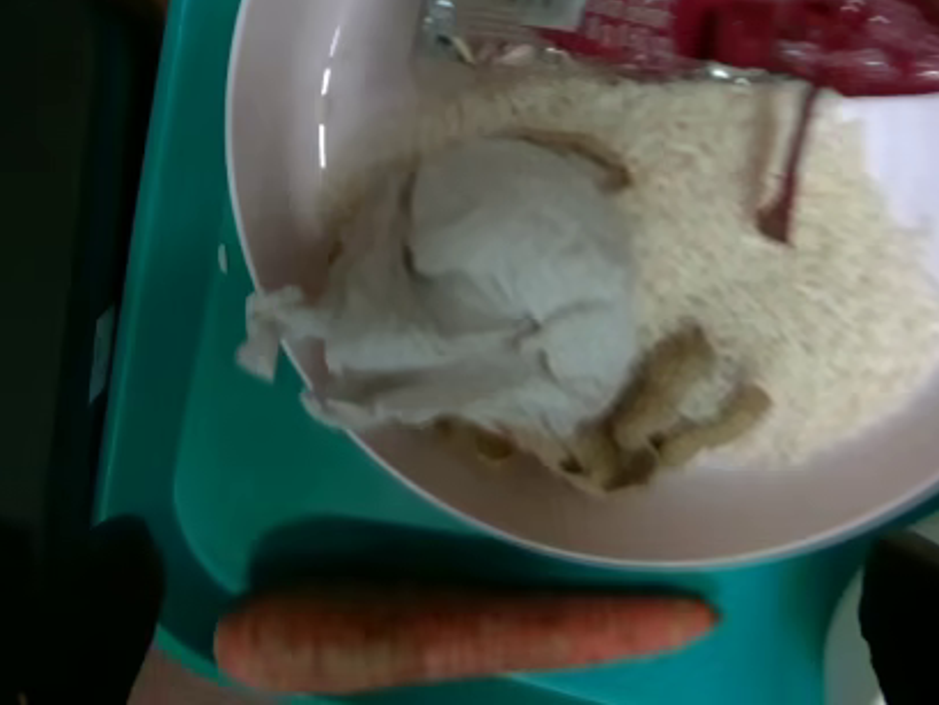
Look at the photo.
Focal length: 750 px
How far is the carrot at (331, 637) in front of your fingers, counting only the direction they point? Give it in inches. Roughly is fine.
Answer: Approx. 2 in.
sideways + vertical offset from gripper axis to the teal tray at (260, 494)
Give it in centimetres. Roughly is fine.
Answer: It's 7 cm left and 6 cm down in the gripper's frame.
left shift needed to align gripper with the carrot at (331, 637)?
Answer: Yes
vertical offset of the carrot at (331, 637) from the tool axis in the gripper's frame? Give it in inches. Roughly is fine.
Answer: In the tool frame, the vertical correction needed to align with the carrot at (331, 637) is 3 in down.
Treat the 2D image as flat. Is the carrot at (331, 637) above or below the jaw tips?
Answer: In the 2D image, the carrot at (331, 637) is below the jaw tips.
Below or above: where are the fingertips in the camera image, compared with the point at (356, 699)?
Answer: In the camera image, the fingertips are above the point at (356, 699).
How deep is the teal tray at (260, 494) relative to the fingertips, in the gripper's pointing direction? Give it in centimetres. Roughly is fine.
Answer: 8 cm in the pointing direction.
